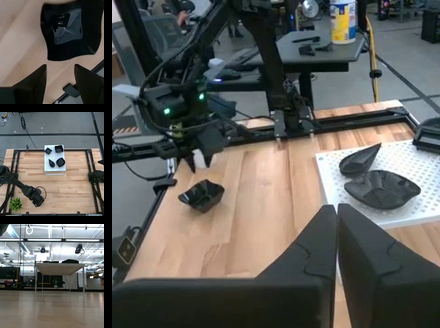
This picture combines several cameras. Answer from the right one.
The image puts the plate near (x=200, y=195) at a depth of 68.6 cm.
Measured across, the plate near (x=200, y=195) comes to 7.9 cm.
